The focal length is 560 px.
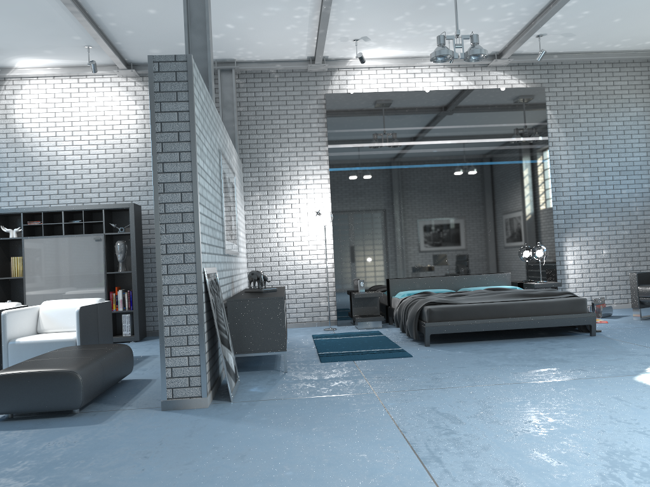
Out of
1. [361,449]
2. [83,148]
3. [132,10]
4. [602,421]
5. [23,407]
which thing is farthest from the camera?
[83,148]

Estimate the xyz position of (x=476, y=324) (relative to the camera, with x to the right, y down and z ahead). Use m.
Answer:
(1.64, 0.88, 6.09)

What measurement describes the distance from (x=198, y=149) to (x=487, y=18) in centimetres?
485

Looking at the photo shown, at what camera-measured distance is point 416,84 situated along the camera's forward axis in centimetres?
871

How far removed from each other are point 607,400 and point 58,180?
25.2 ft

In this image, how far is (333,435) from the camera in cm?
315

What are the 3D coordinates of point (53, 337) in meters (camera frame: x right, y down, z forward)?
(-2.63, 0.91, 5.44)

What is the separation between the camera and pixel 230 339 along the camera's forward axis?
185 inches

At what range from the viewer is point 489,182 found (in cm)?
858

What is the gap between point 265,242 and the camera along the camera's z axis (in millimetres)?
8476

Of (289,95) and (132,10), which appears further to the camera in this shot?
(289,95)

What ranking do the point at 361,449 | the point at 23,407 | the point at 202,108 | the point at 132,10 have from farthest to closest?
1. the point at 132,10
2. the point at 202,108
3. the point at 23,407
4. the point at 361,449

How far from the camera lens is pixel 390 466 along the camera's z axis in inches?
104

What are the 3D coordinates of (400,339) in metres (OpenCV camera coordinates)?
(0.90, 1.15, 6.71)

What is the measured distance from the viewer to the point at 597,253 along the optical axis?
28.9 feet

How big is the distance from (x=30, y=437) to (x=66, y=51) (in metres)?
5.90

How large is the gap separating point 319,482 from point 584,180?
7.83m

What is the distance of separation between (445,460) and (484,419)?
73cm

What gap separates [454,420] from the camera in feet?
10.9

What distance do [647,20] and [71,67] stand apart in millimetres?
8070

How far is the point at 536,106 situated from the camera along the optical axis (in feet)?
28.4

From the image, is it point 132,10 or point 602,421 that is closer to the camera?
point 602,421
